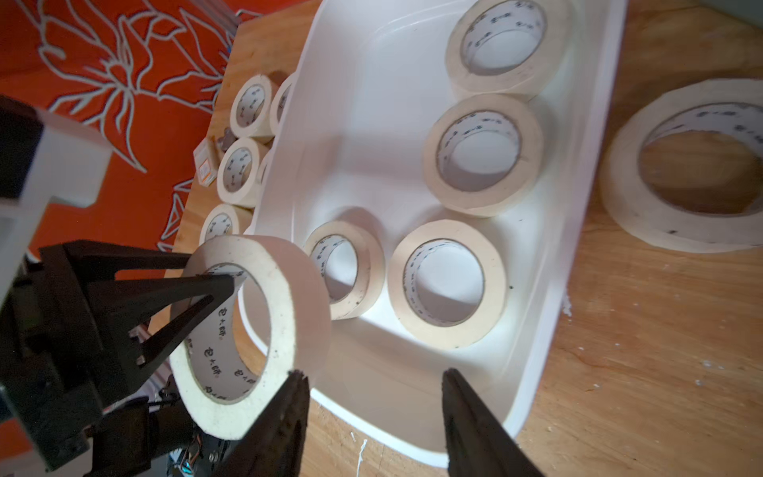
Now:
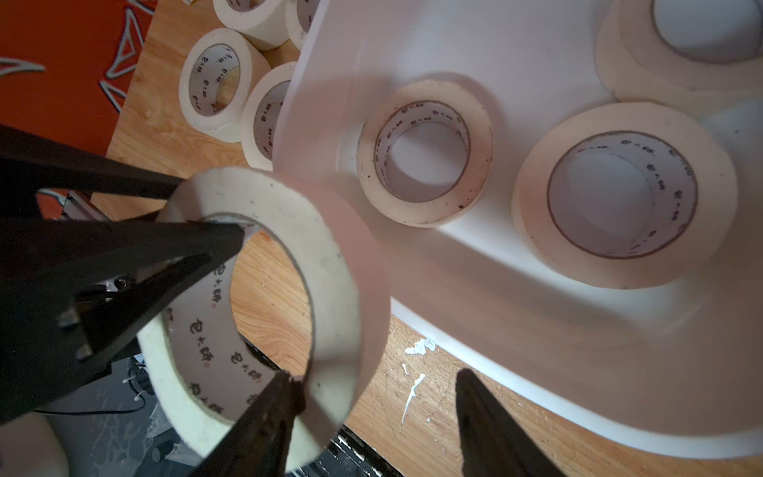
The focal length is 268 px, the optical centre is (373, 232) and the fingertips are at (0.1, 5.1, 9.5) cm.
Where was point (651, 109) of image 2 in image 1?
[449, 223]
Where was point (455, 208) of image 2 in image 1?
[354, 304]
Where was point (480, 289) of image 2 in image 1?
[389, 360]
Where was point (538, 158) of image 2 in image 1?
[395, 264]
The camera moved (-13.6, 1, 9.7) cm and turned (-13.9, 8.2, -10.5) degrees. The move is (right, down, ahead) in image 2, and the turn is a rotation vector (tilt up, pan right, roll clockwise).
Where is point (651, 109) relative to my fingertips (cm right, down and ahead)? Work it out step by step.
Match in image 1: (449, 223)
Lens distortion: small
With the camera's turn undone = (449, 223) rotated by (13.9, -8.2, 10.5) degrees = (417, 168)
Disparity in x = 417 - 651 = -234 px
Pixels from centre = 417 - 373 = 44 px
Depth = (focal length * move right - pixels from centre * move ahead) / disparity = (268 * (-13.6) - 44 * 9.7) / (-234) = (-3644.8 - 426.8) / (-234) = -4071.6 / (-234) = 17.4 cm
Right of the camera ~ 18.2 cm
Down from the camera ~ -7.5 cm
From the fingertips = (right, down, depth) - fingertips = (18.2, -7.5, 17.4) - (0.1, 5.1, 9.5) = (18.1, -12.6, 7.9) cm
Would the fingertips close on that exact spot? no
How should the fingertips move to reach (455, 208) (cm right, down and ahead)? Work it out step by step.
Match in image 1: (354, 304)
Lens distortion: small
With the camera's turn undone = (354, 304) rotated by (13.9, -8.2, 10.5) degrees = (309, 230)
Disparity in x = 309 - 455 = -146 px
Pixels from centre = 309 - 373 = -64 px
Depth = (focal length * move right - pixels from centre * move ahead) / disparity = (268 * (-13.6) - (-64) * 9.7) / (-146) = (-3644.8 - (-620.8)) / (-146) = -3024 / (-146) = 20.7 cm
Right of the camera = (x - centre x) * depth / focal length = (455 - 373) * 20.7 / 268 = 6.3 cm
Down from the camera = (y - centre y) * depth / focal length = (208 - 232) * 20.7 / 268 = -1.9 cm
From the fingertips = (right, down, depth) - fingertips = (6.3, -1.9, 20.7) - (0.1, 5.1, 9.5) = (6.2, -7.0, 11.2) cm
Would the fingertips close on that exact spot? no
